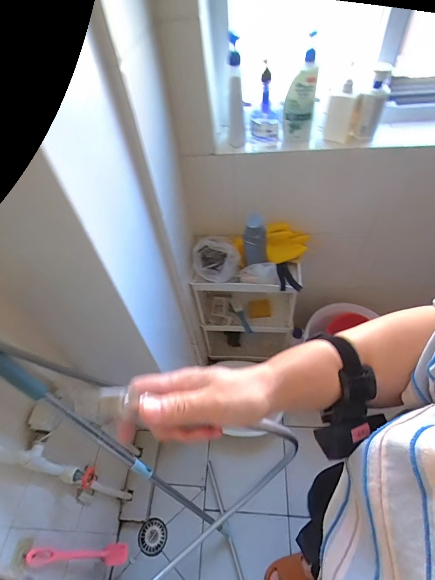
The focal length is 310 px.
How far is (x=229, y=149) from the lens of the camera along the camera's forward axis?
3.040 ft

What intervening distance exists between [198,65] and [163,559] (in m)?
1.50

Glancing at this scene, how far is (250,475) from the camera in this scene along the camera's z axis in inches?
47.14

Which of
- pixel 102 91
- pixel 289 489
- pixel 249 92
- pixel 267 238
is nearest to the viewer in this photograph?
pixel 102 91

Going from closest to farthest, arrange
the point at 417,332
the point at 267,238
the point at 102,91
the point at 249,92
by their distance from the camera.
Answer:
1. the point at 417,332
2. the point at 102,91
3. the point at 249,92
4. the point at 267,238

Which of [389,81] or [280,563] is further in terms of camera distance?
[280,563]

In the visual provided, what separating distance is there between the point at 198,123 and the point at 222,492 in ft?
4.10

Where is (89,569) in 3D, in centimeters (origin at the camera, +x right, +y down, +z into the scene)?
(-37.2, 81.1, 90.9)

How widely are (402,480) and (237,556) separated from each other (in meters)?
1.14

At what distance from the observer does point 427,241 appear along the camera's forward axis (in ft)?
3.98

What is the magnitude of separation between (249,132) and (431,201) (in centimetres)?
65.3

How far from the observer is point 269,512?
3.686 feet

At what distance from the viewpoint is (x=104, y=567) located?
0.98 metres

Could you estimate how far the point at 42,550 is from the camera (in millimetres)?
711

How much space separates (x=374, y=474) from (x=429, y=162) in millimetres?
977

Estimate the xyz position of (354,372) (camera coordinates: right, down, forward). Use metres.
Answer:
(0.129, 0.078, 0.295)

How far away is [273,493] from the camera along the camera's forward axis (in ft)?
3.76

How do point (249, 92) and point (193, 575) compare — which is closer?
point (249, 92)

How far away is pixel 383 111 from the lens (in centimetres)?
86.6

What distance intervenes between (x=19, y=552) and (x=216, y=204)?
1.01 meters

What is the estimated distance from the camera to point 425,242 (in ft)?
4.00

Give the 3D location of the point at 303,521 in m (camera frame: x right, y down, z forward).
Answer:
(0.306, 0.821, 1.111)

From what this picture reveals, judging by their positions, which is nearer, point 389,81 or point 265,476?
point 389,81
